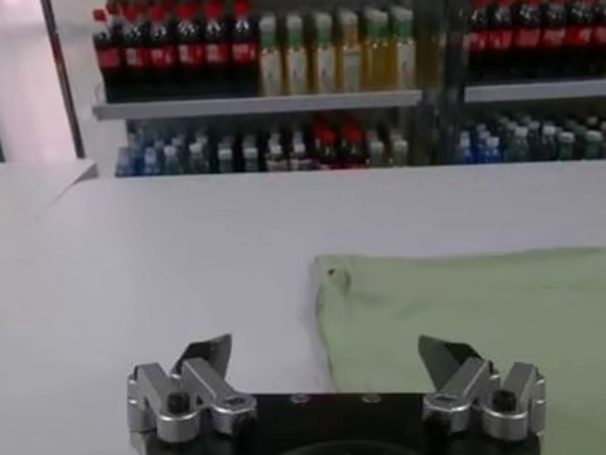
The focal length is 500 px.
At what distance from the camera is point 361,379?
29.3 centimetres

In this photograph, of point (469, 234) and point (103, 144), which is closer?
point (469, 234)

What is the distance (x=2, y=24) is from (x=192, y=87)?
1.047 meters

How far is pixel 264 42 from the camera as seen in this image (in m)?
1.291

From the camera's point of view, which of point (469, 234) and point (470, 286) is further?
point (469, 234)

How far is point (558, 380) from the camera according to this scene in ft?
0.955

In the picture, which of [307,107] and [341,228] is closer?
[341,228]

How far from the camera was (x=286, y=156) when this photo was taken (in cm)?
143.0

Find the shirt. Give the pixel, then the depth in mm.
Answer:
(534, 336), 326 mm

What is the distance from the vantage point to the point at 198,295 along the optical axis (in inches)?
14.65

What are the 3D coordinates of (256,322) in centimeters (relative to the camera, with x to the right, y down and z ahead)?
(-3.3, 6.6, 34.3)

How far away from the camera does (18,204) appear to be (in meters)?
0.527

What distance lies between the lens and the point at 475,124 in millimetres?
1550

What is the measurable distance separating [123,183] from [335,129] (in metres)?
0.974

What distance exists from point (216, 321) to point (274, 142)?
1.146 meters

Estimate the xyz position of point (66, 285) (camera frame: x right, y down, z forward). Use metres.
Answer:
(-0.188, 0.046, 0.387)

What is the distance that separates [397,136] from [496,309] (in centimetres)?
116.3

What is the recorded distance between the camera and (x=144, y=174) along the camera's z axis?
4.585ft
